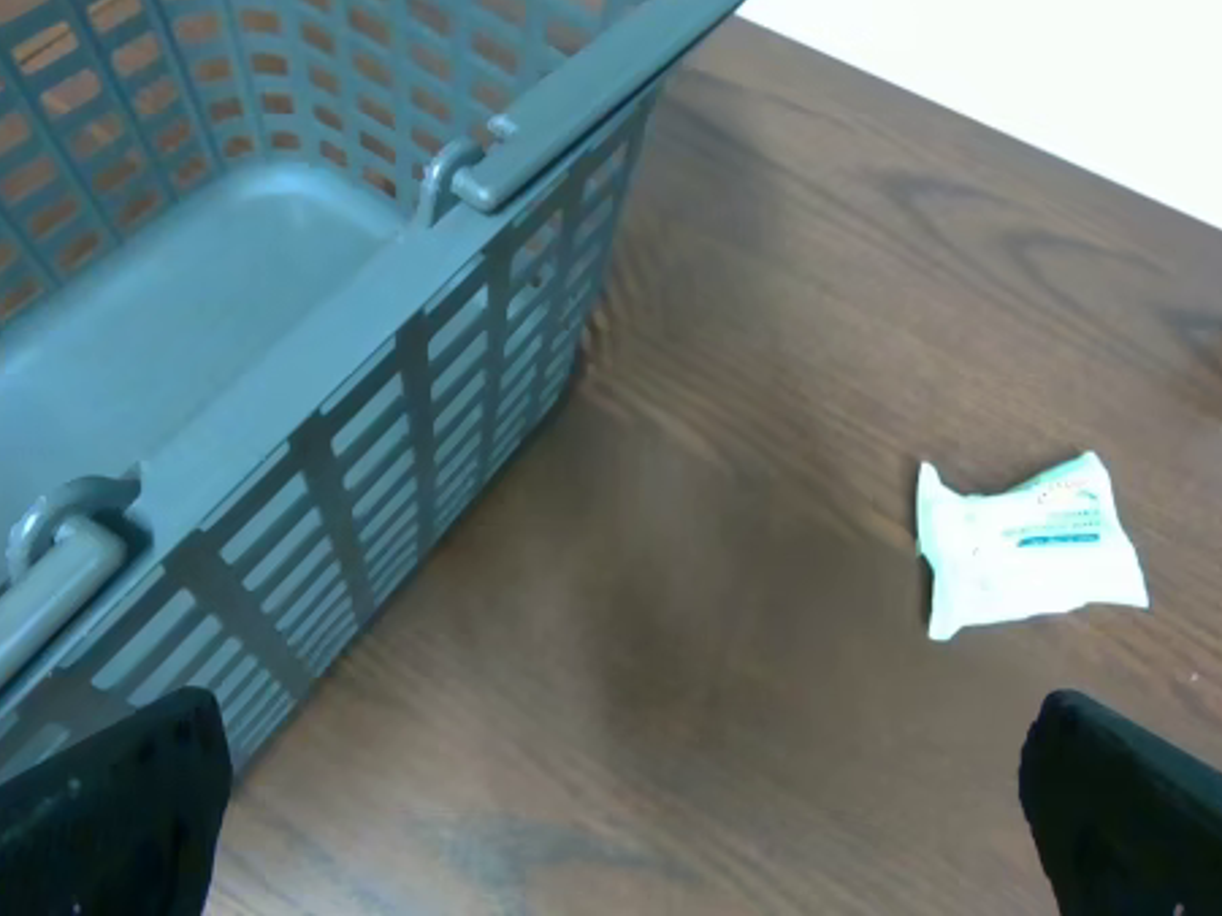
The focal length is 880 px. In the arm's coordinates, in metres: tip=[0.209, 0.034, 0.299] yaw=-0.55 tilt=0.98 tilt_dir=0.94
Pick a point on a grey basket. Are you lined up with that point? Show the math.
Grey basket: at (98, 348)
Where the gripper would land if lowered straight down: (518, 877)
Error right in the image: about -0.227 m
Error up in the image: about 0.232 m
Image right, in the arm's axes = (cos(yaw), sin(yaw)) = (cos(-0.55), sin(-0.55)) = (0.853, -0.523)
Image up, in the arm's axes = (-sin(yaw), cos(yaw)) = (0.523, 0.853)
Move = error right * image right + error up * image up = -0.227 * (0.853, -0.523) + 0.232 * (0.523, 0.853) = (-0.072, 0.317) m
New position = tip + move = (0.209, 0.034) + (-0.072, 0.317) = (0.137, 0.351) m
Distance to move = sqrt((-0.072)^2 + 0.317^2) = 0.325 m
Lined up (within 0.02 m)? 0.325 >= 0.02, so no
